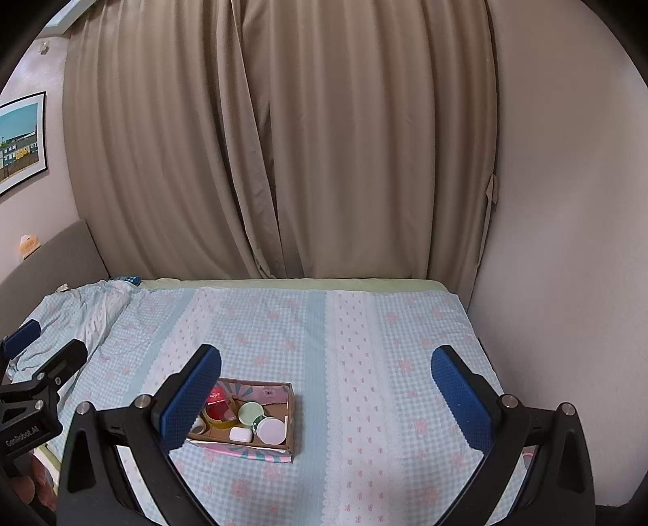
depth of the spot at pixel 267,388:
547 mm
the spot at pixel 295,105 camera range:
735 mm
the spot at pixel 124,291 range from camera:
917 mm
the spot at pixel 228,227 distance from viewpoint:
1001 mm
